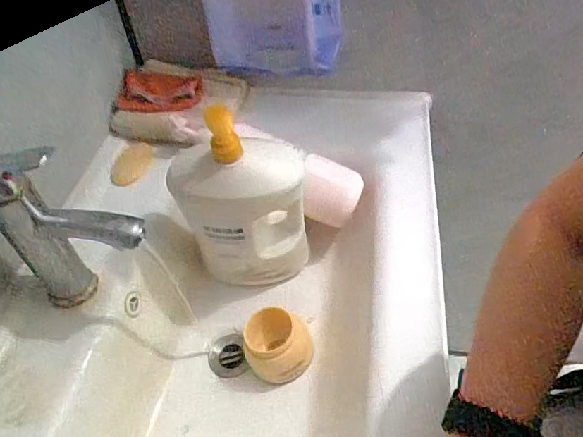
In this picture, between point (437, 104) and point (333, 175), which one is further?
point (437, 104)

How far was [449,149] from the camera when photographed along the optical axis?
0.776 m

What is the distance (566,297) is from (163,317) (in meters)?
0.447

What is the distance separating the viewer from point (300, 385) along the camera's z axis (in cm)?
54.4

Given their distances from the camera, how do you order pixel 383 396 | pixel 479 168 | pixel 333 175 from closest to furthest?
1. pixel 383 396
2. pixel 333 175
3. pixel 479 168

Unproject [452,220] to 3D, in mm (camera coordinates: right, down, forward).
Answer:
(310, 3, 877)

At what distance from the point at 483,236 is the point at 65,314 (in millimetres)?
736

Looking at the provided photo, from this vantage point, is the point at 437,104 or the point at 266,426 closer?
the point at 266,426

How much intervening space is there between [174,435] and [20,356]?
0.185 metres

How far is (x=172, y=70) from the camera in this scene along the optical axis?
0.698 metres

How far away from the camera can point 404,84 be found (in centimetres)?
88.7

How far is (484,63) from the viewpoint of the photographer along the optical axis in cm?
67.1

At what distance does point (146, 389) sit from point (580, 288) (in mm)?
460

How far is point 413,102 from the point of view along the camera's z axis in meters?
0.696

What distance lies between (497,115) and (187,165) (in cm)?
53.9

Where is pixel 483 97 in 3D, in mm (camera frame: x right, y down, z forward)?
(304, -192, 720)

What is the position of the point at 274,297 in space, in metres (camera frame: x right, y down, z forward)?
(-0.023, 0.110, 0.643)

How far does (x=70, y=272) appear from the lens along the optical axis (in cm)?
49.3

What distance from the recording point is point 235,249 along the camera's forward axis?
0.566 m

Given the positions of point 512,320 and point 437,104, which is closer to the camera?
point 512,320

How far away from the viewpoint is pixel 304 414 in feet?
1.729

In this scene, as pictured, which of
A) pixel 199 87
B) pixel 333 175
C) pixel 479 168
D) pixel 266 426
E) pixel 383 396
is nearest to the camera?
pixel 383 396

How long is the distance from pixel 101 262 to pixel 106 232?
130mm
